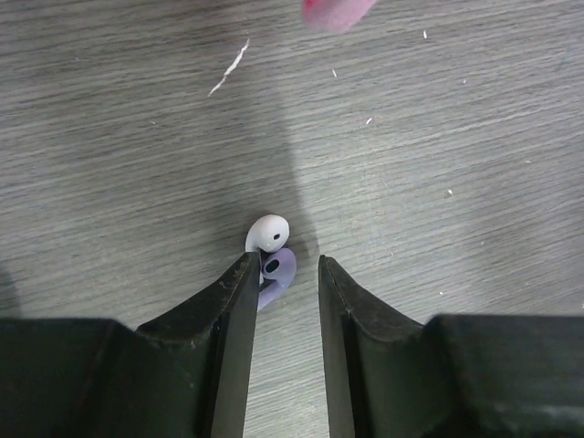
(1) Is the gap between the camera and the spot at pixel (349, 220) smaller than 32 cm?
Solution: Yep
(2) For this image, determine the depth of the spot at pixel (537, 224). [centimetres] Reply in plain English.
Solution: It's about 18.6 cm away.
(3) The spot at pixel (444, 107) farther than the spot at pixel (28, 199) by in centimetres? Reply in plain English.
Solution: 2.6 cm.
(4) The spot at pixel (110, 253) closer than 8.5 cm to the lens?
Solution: Nope
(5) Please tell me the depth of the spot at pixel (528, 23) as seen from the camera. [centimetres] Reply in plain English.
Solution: Roughly 15.8 cm from the viewpoint.
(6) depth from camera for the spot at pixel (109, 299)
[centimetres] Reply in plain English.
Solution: The depth is 14.9 cm.
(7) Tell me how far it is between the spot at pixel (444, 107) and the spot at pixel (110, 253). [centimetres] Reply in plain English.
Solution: 15.6 cm
